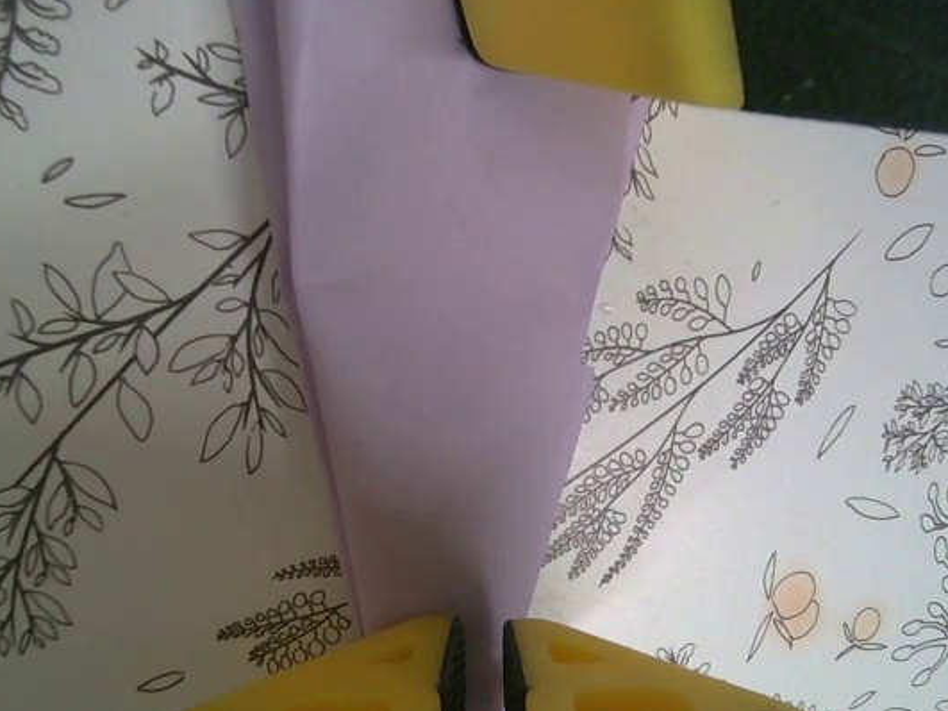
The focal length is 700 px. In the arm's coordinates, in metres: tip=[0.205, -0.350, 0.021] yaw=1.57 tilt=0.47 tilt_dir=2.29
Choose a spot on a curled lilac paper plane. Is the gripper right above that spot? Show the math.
Curled lilac paper plane: at (449, 188)
Going straight down, the gripper lands at: (468, 627)
Error right in the image ≈ -0.002 m
Error up in the image ≈ 0.061 m
Image right, in the arm's axes = (cos(yaw), sin(yaw)) = (cos(1.57), sin(1.57)) = (0.001, 1.000)
Image up, in the arm's axes = (-sin(yaw), cos(yaw)) = (-1.000, 0.001)
Move = error right * image right + error up * image up = -0.002 * (0.001, 1.000) + 0.061 * (-1.000, 0.001) = (-0.061, -0.002) m
Target = tip + move = (0.205, -0.350) + (-0.061, -0.002) = (0.144, -0.352) m
Distance to move = sqrt((-0.061)^2 + (-0.002)^2) = 0.061 m
Lined up (within 0.02 m)? 0.061 >= 0.02, so no
